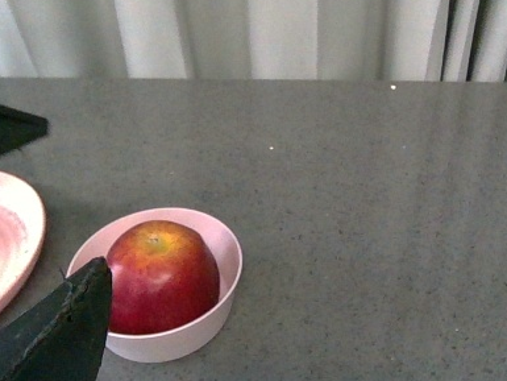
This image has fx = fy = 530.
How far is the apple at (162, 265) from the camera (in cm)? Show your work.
True span ≈ 7.1 cm
Edges: (161, 220), (165, 329)
Apparent span = √((165 - 161)² + (329 - 220)²) = 109 px
Depth = focal length · true span / apparent span = 530 · 7.1 / 109 = 34.5 cm
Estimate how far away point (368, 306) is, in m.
0.391
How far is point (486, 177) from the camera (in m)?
0.531
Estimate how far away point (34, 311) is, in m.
0.081
